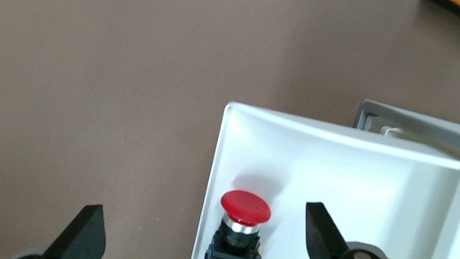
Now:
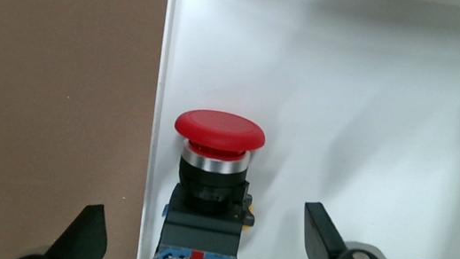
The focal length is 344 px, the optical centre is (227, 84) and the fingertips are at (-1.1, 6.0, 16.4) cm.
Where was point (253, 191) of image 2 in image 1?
[261, 240]
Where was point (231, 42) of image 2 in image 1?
[256, 151]
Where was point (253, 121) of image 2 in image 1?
[263, 198]
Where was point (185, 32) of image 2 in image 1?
[229, 143]
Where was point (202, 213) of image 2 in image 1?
[232, 253]
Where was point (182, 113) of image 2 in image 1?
[224, 193]
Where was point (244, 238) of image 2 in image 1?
out of view
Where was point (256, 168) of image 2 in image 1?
[263, 225]
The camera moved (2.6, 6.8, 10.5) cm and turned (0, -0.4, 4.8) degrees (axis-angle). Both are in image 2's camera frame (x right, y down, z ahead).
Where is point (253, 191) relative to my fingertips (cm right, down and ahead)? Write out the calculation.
In image 1: (261, 240)
Lens distortion: small
With the camera's turn undone = (261, 240) rotated by (0, 0.4, -4.8) degrees = (276, 237)
Shift in y = 237 − 191 = 46 px
Pixels from centre = 237 − 84 = 153 px
Depth = (focal length × move down − pixels from centre × move ahead) ÷ shift = (344 × 6.8 − 153 × 10.5) ÷ 46 = (2339.2 − 1606.5) ÷ 46 = 732.7 ÷ 46 = 15.9 cm
Right of the camera = (x − centre x) × depth ÷ focal length = (253 − 227) × 15.9 ÷ 344 = 1.2 cm
Down from the camera = (y − centre y) × depth ÷ focal length = (191 − 84) × 15.9 ÷ 344 = 4.9 cm
Offset = (right, down, depth) − fingertips = (1.2, 4.9, 15.9) − (-1.1, 6.0, 16.4) = (2.3, -1.1, -0.5) cm
Between the fingers? maybe
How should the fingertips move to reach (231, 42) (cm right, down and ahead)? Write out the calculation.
In image 1: (256, 151)
Lens distortion: small
With the camera's turn undone = (256, 151) rotated by (0, 0.4, -4.8) degrees = (264, 148)
Shift in y = 148 − 42 = 106 px
Pixels from centre = 148 − 84 = 64 px
Depth = (focal length × move down − pixels from centre × move ahead) ÷ shift = (344 × 6.8 − 64 × 10.5) ÷ 106 = (2339.2 − 672) ÷ 106 = 1667.2 ÷ 106 = 15.7 cm
Right of the camera = (x − centre x) × depth ÷ focal length = (231 − 227) × 15.7 ÷ 344 = 0.2 cm
Down from the camera = (y − centre y) × depth ÷ focal length = (42 − 84) × 15.7 ÷ 344 = -1.9 cm
Offset = (right, down, depth) − fingertips = (0.2, -1.9, 15.7) − (-1.1, 6.0, 16.4) = (1.3, -7.9, -0.7) cm
Between the fingers? no
